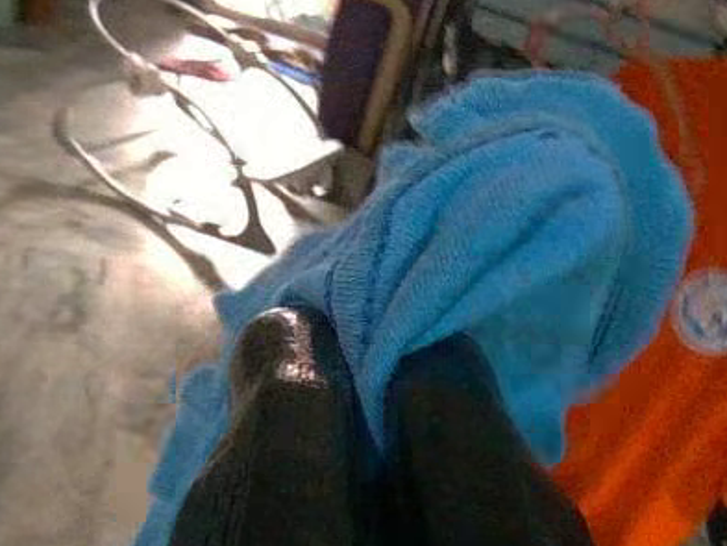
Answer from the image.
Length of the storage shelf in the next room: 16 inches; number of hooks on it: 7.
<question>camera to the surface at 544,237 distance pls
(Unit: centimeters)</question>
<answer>Around 8.9 cm</answer>
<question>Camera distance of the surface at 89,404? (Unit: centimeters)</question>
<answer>Around 103.4 cm</answer>
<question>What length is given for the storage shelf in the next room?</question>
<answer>16 inches.</answer>
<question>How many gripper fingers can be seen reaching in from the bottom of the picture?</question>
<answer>Two gripper fingers are visible.</answer>
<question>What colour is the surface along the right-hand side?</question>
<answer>Bright orange.</answer>
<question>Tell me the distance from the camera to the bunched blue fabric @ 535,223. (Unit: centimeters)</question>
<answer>Around 8.9 cm</answer>
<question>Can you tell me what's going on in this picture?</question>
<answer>Two dark gripper fingers are at a crumpled piece of blue cloth, with an orange surface to the right and a brightly lit patch with thin curved shapes behind.</answer>
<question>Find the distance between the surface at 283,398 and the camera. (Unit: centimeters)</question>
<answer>Around 7.1 cm</answer>
